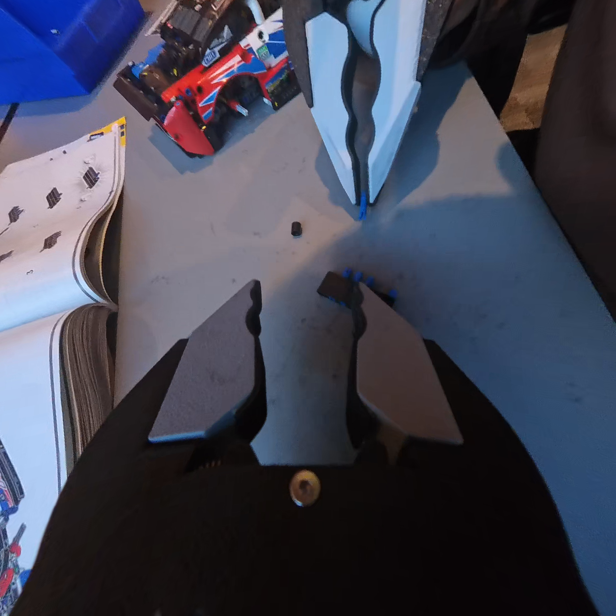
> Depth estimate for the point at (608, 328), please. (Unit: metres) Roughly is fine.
0.13
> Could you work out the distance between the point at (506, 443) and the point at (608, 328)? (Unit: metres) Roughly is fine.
0.13
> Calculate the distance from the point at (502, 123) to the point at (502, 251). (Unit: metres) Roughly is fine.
1.23
